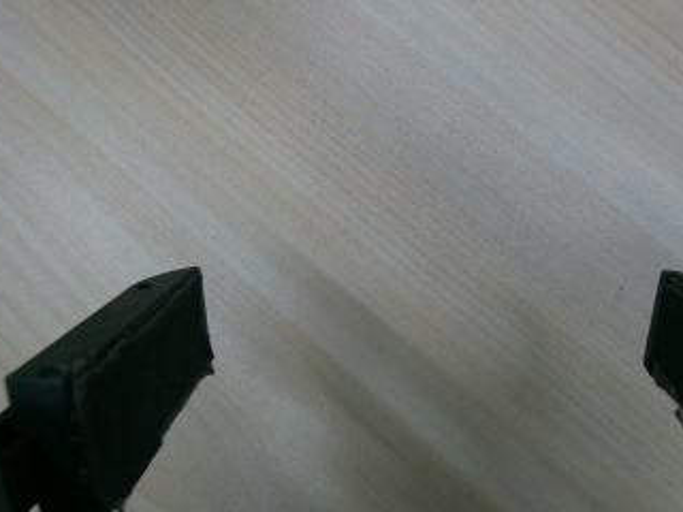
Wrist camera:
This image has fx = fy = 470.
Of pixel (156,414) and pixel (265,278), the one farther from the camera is pixel (265,278).
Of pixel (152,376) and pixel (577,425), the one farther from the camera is pixel (577,425).
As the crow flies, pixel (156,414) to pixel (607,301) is 10.9cm.
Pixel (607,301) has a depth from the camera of 11.7cm.
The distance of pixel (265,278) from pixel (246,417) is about 3.8cm.
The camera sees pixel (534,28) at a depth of 12.8cm.
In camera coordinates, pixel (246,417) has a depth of 12.7cm.
